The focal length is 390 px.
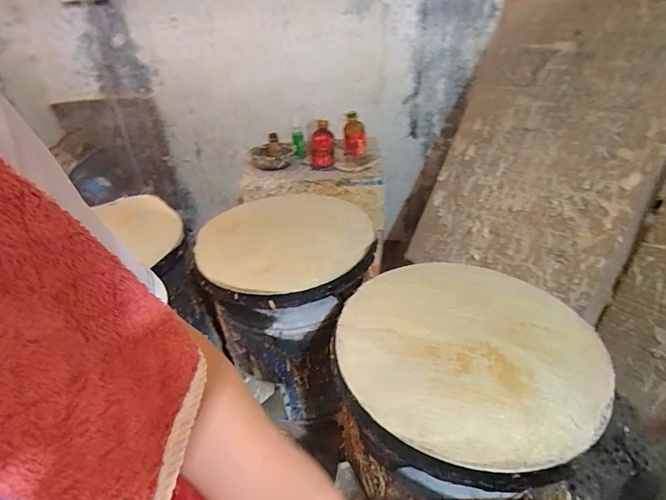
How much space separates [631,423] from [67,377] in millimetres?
1138

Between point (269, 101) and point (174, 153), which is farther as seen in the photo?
point (174, 153)

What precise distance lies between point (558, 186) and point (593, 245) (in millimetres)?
194

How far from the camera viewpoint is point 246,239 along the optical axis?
0.87 m

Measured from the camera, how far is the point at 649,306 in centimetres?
108.5

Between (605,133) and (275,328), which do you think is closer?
(275,328)

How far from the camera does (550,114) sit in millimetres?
1143

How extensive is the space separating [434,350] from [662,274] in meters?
0.85

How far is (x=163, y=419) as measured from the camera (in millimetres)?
223

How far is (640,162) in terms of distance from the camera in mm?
970

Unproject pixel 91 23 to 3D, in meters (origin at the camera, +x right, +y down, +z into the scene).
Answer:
(-0.921, -0.862, 1.493)

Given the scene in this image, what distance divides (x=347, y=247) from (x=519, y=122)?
80.8 cm

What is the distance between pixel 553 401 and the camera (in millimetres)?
506

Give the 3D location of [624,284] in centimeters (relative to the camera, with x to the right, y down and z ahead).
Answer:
(82.0, 9.7, 111.2)

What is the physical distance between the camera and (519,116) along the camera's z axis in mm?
1230

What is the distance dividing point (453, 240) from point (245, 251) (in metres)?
0.79

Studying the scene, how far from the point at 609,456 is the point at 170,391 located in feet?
3.26

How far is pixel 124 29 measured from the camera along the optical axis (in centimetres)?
153.1

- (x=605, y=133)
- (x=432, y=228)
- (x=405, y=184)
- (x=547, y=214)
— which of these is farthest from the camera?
(x=405, y=184)

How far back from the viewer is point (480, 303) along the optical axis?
2.132 ft

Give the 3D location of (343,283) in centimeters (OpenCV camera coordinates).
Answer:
(1.9, 6.4, 74.7)

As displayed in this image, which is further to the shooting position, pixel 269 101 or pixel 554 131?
pixel 269 101

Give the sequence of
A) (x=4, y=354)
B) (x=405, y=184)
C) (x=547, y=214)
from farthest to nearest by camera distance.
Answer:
(x=405, y=184), (x=547, y=214), (x=4, y=354)
